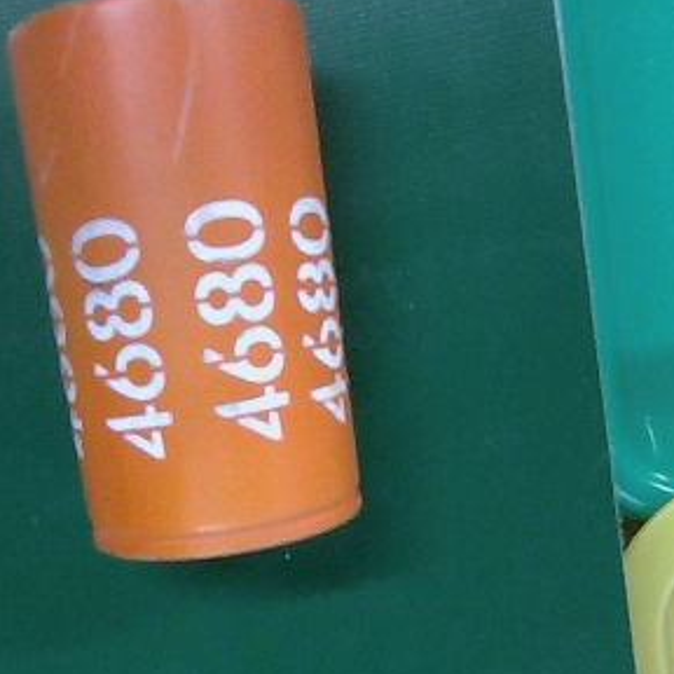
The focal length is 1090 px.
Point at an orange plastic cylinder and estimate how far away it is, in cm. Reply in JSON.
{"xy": [164, 101], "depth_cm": 14.7}
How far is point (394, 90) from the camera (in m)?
0.188
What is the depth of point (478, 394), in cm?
20.0
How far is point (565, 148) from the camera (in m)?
0.191
